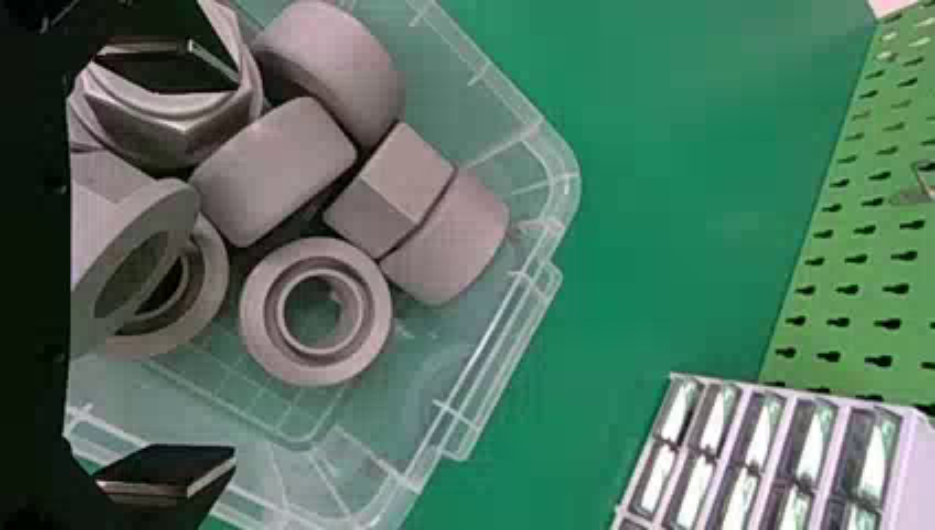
Q1. Is the hexagonal nut at x=378, y=213 more than 0.02m in width?
A1. Yes

Q2. longest dimension the hexagonal nut at x=378, y=213
A2. The estimate for the length of the hexagonal nut at x=378, y=213 is 0.085m.

